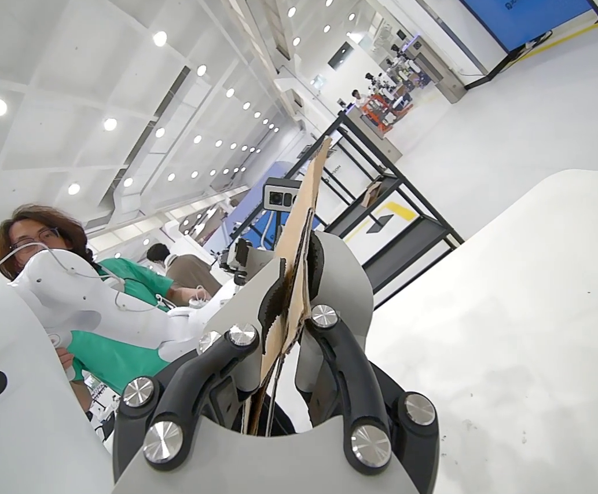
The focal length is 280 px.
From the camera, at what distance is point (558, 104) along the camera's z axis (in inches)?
76.56

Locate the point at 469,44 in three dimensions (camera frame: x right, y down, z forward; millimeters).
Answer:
(1973, -2346, 3323)

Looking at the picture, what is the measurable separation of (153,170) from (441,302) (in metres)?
5.672

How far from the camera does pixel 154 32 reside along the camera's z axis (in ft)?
11.788

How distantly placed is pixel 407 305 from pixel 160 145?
5427 mm

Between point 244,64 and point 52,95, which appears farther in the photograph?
point 244,64

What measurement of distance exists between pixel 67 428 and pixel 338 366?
371mm

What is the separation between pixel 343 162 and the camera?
4.389 meters

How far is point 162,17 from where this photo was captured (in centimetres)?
356.2

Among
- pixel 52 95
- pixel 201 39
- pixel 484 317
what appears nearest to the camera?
pixel 484 317

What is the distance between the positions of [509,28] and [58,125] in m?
5.340

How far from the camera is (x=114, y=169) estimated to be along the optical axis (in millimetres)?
4443

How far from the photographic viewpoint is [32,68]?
2635 millimetres

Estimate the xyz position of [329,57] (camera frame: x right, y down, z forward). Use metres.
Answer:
(0.524, -3.604, 5.463)

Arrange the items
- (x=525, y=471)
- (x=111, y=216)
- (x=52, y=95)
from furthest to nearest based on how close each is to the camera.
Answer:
1. (x=111, y=216)
2. (x=52, y=95)
3. (x=525, y=471)

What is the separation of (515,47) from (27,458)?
456.1cm

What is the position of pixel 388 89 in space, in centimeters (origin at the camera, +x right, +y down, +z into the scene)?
(152.8, -275.4, 509.4)

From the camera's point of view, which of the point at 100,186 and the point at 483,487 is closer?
the point at 483,487

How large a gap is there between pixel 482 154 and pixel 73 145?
4815 millimetres

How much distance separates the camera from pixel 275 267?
0.120 metres

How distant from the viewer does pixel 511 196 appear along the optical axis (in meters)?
1.685

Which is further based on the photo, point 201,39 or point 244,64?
point 244,64

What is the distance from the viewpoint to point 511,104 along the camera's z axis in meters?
2.572
